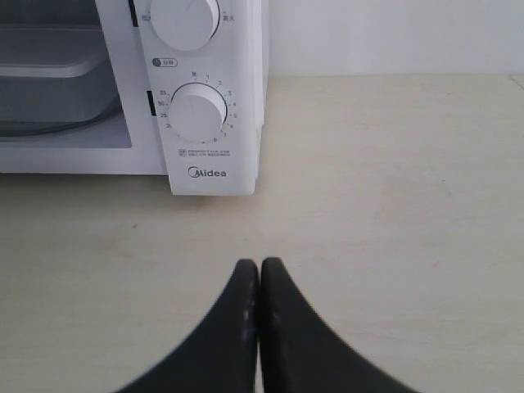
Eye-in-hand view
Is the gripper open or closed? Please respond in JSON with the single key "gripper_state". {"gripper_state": "closed"}
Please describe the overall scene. A white and grey Midea appliance with two round control dials stands at the upper left of a pale, wood-toned surface. The dark fingers of a gripper extend into view from the bottom edge, and most of the surface is otherwise clear.
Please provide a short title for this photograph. Kitchen appliance on a pale surface
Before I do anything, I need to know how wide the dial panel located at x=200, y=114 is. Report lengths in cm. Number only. 4.4
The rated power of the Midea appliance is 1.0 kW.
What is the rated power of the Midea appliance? The rated power of the Midea appliance is 1.0 kW.
